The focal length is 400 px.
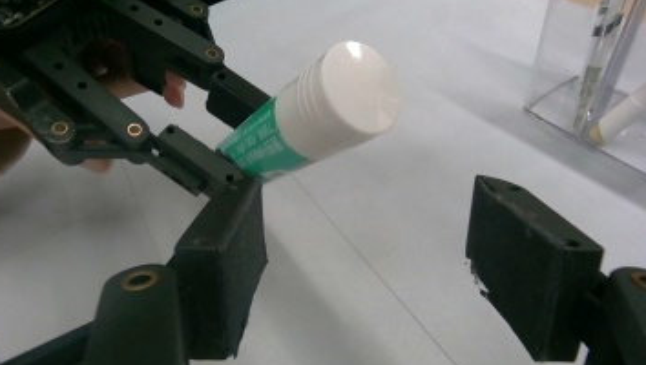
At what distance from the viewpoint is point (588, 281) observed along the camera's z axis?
69mm

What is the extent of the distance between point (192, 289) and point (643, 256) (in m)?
0.203

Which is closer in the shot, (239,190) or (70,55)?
(239,190)

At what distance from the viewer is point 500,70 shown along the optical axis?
0.290 metres

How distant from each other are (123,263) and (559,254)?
0.225m

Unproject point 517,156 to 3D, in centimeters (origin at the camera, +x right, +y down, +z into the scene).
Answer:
(11.5, -1.6, 23.1)

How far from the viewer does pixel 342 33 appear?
36.6 cm

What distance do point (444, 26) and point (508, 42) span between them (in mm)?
59

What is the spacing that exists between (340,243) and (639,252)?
5.56 inches

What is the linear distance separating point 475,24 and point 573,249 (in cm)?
32.1

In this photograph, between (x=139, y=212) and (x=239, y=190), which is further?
(x=139, y=212)

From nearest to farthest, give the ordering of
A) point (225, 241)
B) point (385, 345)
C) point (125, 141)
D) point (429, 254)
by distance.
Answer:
point (225, 241)
point (125, 141)
point (385, 345)
point (429, 254)

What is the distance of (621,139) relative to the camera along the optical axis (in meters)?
0.208

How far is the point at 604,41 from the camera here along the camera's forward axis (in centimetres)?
18.9

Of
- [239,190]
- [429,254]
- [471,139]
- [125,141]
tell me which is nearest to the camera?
[239,190]

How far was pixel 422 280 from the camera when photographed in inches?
7.45

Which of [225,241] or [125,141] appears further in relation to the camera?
[125,141]

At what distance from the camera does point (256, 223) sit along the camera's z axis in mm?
95

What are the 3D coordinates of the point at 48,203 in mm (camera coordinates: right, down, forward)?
(-188, 14, 272)

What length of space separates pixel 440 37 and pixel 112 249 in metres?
0.295

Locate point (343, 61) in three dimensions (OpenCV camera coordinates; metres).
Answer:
(0.005, -0.031, 0.101)

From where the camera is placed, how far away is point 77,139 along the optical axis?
13.2 cm

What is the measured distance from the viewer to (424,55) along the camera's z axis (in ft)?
1.048
